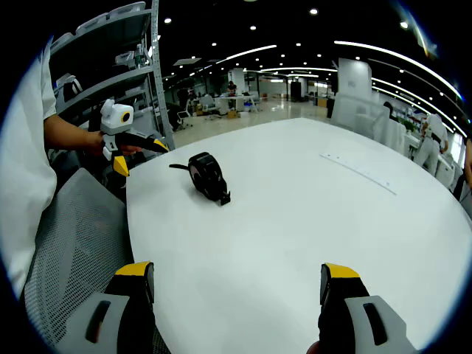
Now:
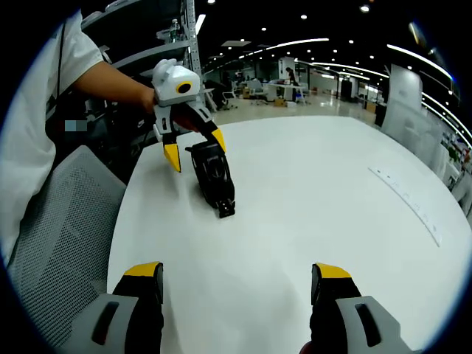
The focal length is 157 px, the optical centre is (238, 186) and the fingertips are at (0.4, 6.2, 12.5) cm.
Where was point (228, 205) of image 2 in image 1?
[225, 195]
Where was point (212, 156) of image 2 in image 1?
[209, 162]
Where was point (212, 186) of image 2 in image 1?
[211, 184]
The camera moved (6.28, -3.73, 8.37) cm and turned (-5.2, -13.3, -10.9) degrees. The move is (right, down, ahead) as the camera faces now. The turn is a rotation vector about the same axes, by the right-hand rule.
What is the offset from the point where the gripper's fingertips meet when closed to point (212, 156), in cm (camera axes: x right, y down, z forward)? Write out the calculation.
In image 1: (209, 162)
Lens distortion: small
Without the rotation = (209, 162) rotated by (5.2, 13.3, 10.9) degrees = (252, 146)
Shift in x = 252 - 212 = 40 px
Pixels from centre = 252 - 238 = 14 px
Depth = (focal length × move right - pixels from centre × move ahead) / shift = (157 × 6.28 - 14 × 8.37) / 40 = (985.96 - 117.18) / 40 = 868.78 / 40 = 21.7 cm
Right of the camera ≈ -3.7 cm
Down from the camera ≈ -4.3 cm
From the fingertips = (right, down, depth) - fingertips = (-3.7, -4.3, 21.7) - (0.4, 6.2, 12.5) = (-4.1, -10.5, 9.2) cm
Would the fingertips close on that exact spot? no
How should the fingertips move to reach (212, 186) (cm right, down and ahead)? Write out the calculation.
In image 1: (211, 184)
Lens distortion: small
Without the rotation = (211, 184) rotated by (5.2, 13.3, 10.9) degrees = (250, 168)
Shift in x = 250 - 212 = 38 px
Pixels from centre = 250 - 238 = 12 px
Depth = (focal length × move right - pixels from centre × move ahead) / shift = (157 × 6.28 - 12 × 8.37) / 38 = (985.96 - 100.44) / 38 = 885.52 / 38 = 23.3 cm
Right of the camera = (x - centre x) × depth / focal length = (212 - 238) × 23.3 / 157 = -3.9 cm
Down from the camera = (y - centre y) × depth / focal length = (186 - 186) × 23.3 / 157 = 0.0 cm
From the fingertips = (right, down, depth) - fingertips = (-3.9, 0.0, 23.3) - (0.4, 6.2, 12.5) = (-4.3, -6.2, 10.8) cm
Would the fingertips close on that exact spot? no
